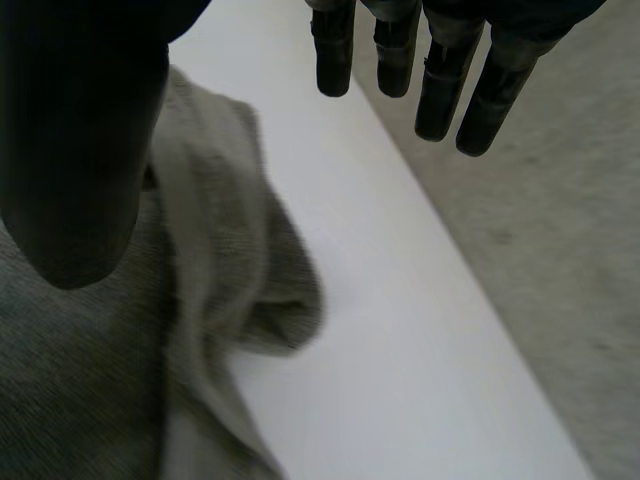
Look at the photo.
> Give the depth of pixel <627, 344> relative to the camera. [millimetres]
Roughly 529 millimetres
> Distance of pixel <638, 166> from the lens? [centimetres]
Roughly 50.6 centimetres
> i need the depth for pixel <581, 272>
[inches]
Roughly 21.9 inches
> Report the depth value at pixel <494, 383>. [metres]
Roughly 0.503 metres
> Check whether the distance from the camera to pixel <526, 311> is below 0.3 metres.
Nope
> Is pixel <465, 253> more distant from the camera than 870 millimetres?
Nope
